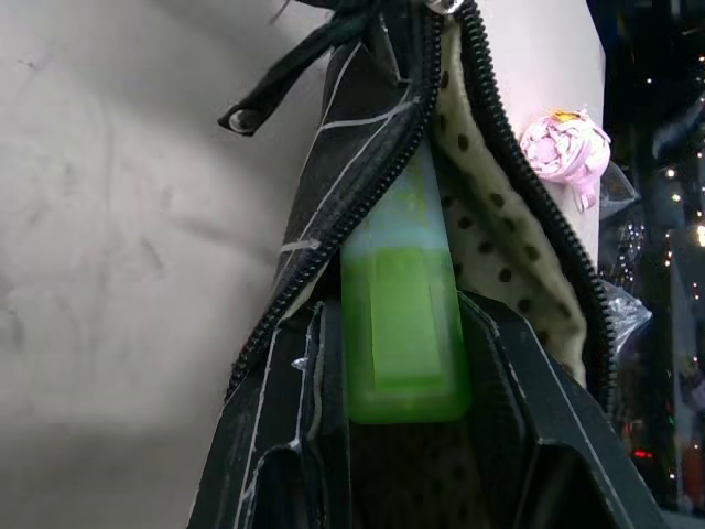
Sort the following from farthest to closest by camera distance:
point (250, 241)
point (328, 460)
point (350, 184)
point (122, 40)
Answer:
point (250, 241) > point (122, 40) > point (350, 184) > point (328, 460)

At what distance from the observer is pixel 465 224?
0.098 metres

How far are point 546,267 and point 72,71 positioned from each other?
0.129 m

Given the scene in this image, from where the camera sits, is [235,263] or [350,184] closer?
[350,184]

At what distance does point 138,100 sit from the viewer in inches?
4.99

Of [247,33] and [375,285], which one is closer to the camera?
[375,285]

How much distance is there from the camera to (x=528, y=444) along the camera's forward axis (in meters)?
0.060

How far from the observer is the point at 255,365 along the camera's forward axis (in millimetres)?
71

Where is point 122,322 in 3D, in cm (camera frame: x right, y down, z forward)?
(-6.3, 1.5, 12.0)

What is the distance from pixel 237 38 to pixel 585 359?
0.484 ft

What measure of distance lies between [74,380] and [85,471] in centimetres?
2.3

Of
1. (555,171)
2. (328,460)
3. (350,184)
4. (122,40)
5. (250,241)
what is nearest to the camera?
(328,460)

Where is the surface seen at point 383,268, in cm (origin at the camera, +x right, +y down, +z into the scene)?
(0.7, 0.0, 8.7)

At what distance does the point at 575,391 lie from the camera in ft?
0.210

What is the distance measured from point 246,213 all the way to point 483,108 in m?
0.091

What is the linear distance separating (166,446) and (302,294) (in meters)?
0.078

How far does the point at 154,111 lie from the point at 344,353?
0.100 m

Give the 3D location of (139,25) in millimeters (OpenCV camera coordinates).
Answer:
(-63, -72, 128)

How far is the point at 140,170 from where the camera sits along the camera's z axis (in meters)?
0.127

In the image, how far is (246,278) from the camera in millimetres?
150

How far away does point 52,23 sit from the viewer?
0.111 metres

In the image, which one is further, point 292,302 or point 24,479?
point 24,479

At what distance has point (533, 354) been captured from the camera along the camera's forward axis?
0.069 m
